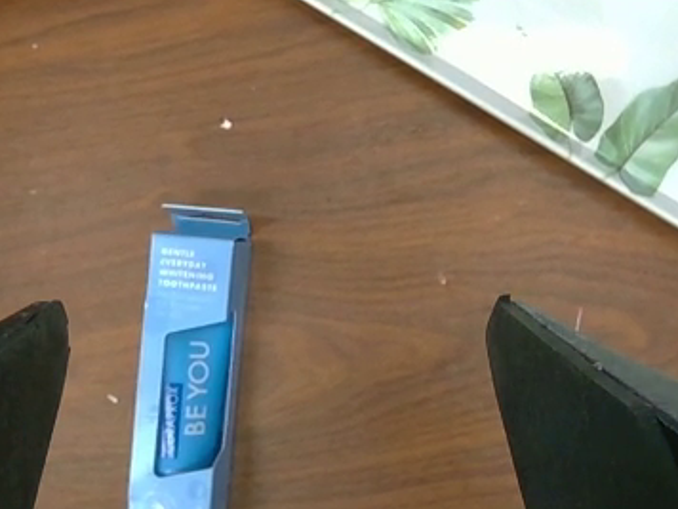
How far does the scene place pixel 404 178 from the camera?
0.337 metres

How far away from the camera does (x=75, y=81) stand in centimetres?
35.0

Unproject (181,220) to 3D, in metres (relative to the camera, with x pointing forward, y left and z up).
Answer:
(0.333, 0.071, 0.016)

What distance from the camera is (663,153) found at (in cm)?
32.3

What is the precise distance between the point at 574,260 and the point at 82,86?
0.240 meters

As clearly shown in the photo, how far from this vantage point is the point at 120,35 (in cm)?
34.7

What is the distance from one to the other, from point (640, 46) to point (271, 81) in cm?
16.0

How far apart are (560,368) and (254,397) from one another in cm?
24.7

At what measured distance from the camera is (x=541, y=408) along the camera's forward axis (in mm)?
122

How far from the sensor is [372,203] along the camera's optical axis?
1.111 feet

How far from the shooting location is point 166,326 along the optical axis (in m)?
0.313

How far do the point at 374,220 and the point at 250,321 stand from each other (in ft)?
0.239

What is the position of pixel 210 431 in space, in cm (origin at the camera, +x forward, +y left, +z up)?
(32.4, 5.6, -7.7)

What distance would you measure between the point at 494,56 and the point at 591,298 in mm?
113

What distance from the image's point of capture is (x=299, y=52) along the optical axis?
13.40 inches

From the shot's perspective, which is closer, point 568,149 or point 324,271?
point 568,149

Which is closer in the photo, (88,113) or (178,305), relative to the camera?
(178,305)

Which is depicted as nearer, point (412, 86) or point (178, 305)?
point (178, 305)

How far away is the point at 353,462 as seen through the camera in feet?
1.120

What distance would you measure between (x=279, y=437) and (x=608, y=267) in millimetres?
163

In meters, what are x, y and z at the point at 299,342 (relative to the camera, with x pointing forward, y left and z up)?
(0.342, 0.018, -0.040)
